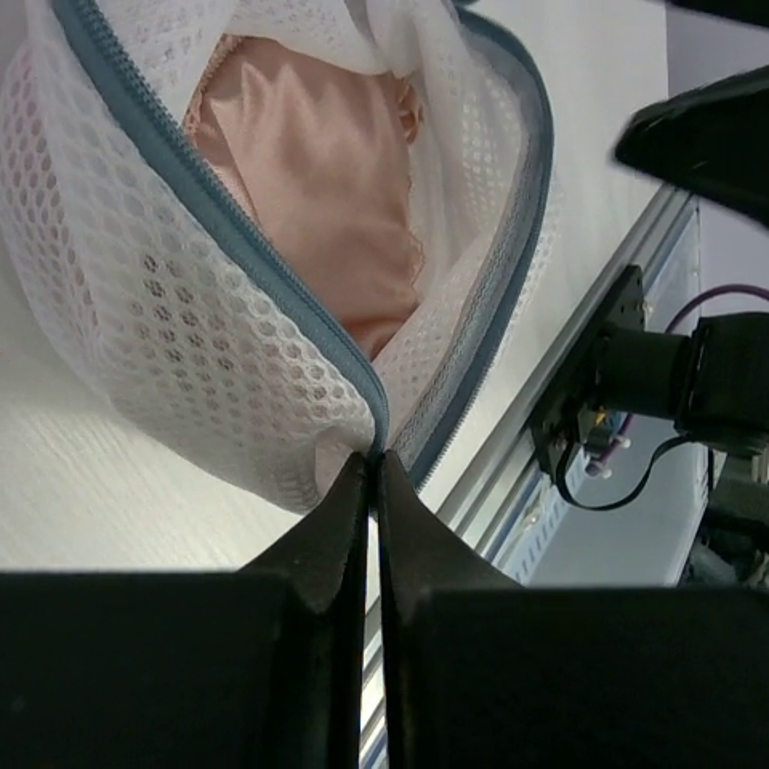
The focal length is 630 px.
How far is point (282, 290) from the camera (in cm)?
10.3
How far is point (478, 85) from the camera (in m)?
0.183
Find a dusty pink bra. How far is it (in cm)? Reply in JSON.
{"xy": [305, 136], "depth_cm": 21.4}
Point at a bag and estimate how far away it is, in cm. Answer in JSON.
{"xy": [159, 289], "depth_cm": 10.5}
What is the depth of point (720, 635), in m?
0.032
